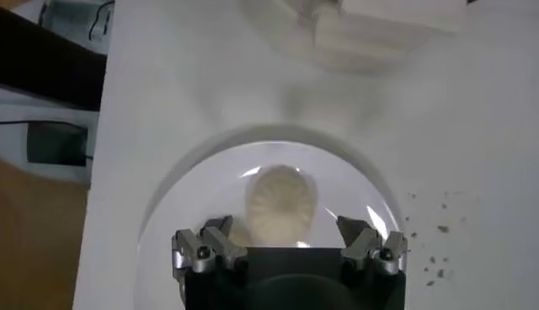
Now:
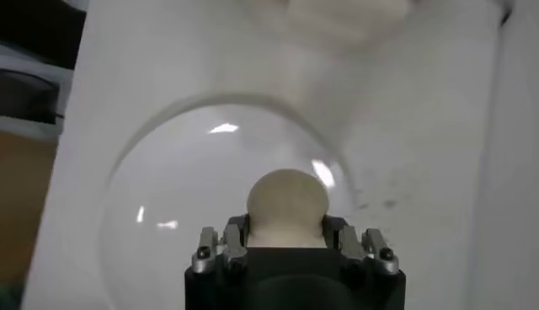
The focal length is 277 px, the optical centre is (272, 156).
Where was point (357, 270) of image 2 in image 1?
on the gripper
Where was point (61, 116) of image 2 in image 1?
[91, 158]
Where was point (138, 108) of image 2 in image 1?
[168, 153]
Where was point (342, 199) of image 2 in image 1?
[390, 230]
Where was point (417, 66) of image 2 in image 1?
[455, 76]
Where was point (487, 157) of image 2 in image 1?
out of view
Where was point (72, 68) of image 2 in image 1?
[97, 112]
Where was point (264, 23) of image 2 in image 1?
[287, 52]
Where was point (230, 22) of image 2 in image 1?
[252, 55]
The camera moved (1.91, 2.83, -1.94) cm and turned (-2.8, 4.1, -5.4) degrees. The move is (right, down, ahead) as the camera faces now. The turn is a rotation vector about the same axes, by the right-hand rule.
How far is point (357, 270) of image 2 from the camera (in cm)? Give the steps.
Match in image 1: it moves with the camera, so can't triangulate
Estimated depth: about 14.3 cm
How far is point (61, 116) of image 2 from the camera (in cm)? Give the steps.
Match in image 1: (91, 158)
Lens distortion: small
Corrected for the turn = (91, 158) rotated by (2.8, -4.1, 5.4) degrees = (62, 125)
Parallax in y = 125 - 116 = 9 px, too small to triangulate
Estimated depth: about 80.1 cm
